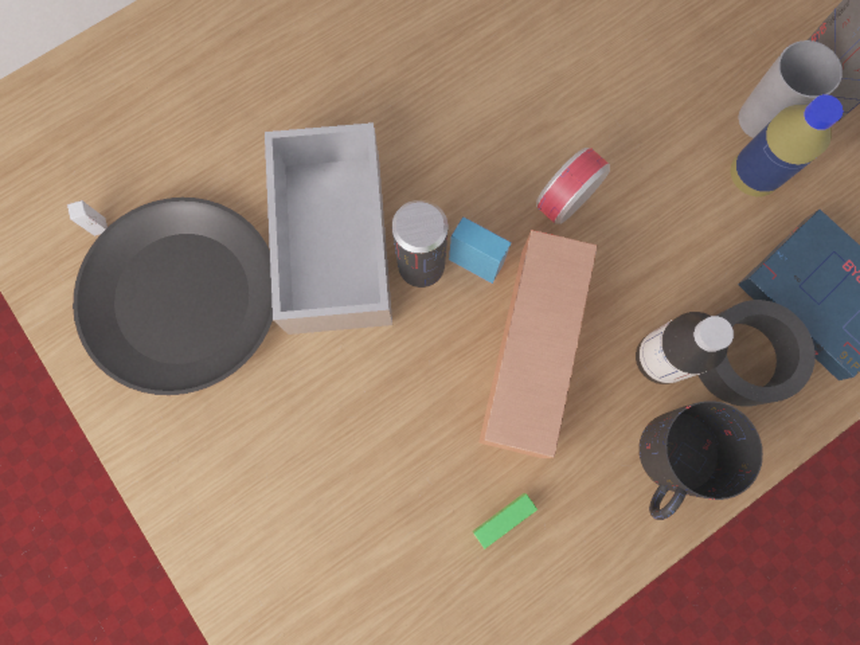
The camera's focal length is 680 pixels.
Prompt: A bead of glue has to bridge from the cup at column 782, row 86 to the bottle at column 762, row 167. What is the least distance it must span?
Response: 0.7 centimeters

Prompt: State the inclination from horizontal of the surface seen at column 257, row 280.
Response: 27°

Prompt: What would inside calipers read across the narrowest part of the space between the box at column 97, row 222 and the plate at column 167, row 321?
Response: 0.9 centimeters

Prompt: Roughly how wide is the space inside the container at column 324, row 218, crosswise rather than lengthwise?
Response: 10.1 centimeters

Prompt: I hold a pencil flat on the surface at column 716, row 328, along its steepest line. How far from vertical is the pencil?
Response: 90°

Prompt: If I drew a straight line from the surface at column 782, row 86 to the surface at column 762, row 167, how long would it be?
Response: 8.3 centimeters

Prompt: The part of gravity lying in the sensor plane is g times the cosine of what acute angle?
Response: 78°

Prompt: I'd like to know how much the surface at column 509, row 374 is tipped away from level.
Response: 0°

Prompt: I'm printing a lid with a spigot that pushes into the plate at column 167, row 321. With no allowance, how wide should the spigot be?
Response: 21.3 centimeters

